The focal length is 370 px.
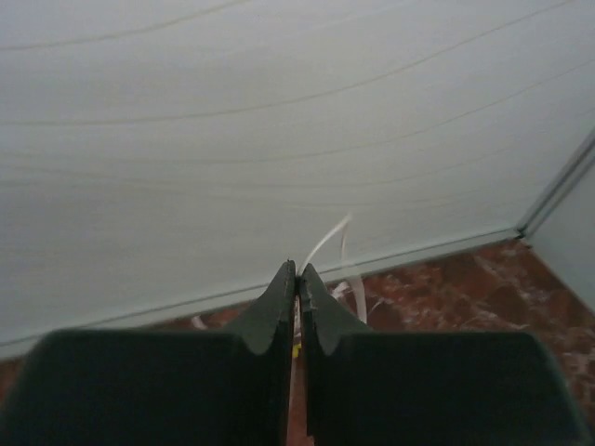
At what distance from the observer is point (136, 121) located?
334mm

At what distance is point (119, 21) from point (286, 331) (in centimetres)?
29.5

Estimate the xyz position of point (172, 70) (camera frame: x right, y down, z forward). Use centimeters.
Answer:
(-10.9, -13.3, 31.2)

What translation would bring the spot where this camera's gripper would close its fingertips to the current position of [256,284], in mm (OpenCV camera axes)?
(-63, 80, 443)

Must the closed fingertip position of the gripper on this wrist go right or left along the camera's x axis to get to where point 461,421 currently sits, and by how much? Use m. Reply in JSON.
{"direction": "right", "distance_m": 0.020}

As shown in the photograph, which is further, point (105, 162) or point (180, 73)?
point (105, 162)

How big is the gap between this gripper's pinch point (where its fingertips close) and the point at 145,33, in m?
0.245

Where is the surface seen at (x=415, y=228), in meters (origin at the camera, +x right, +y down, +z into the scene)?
(0.203, 0.006, 0.633)

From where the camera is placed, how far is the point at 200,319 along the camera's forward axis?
54.6cm

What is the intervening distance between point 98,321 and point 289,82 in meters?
0.430

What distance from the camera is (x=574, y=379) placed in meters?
0.549

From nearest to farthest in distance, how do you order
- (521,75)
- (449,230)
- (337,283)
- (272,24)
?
(272,24), (521,75), (337,283), (449,230)

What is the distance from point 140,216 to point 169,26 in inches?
8.38

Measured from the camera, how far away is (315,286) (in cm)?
11.5

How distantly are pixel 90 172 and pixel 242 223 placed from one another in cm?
18.6

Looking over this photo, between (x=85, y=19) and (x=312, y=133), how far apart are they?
0.230 m

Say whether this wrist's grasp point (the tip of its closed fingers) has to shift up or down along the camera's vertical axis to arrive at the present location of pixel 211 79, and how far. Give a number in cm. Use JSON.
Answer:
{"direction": "up", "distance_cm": 14.9}

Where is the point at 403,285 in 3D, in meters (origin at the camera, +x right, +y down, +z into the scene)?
(0.184, 0.107, 0.634)

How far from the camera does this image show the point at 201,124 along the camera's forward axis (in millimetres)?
357

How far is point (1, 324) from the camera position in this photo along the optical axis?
18.59 inches

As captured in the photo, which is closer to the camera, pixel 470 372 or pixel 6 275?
pixel 470 372

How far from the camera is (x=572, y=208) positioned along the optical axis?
2.342 ft

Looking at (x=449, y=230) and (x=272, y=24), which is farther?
(x=449, y=230)

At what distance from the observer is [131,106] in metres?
0.323

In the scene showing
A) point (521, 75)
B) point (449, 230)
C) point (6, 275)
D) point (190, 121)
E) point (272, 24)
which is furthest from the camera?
point (449, 230)

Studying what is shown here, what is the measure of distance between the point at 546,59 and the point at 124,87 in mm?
483

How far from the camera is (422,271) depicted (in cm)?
66.0
